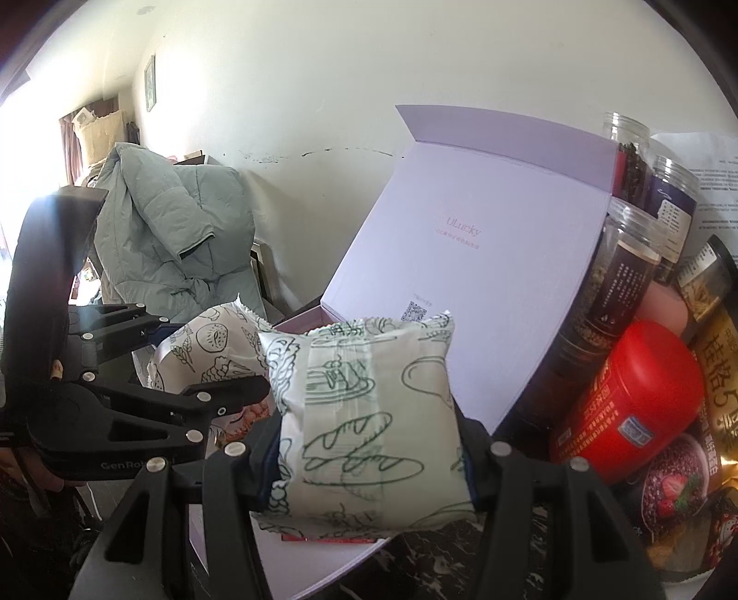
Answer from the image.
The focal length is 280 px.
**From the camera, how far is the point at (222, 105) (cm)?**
60.9 cm.

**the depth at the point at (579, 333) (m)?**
0.190 m.

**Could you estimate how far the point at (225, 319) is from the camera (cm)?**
15.8 cm.

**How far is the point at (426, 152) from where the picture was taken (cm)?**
27.0 cm.

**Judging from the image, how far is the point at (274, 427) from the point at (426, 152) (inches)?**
11.9 in.

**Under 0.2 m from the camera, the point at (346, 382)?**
Yes.

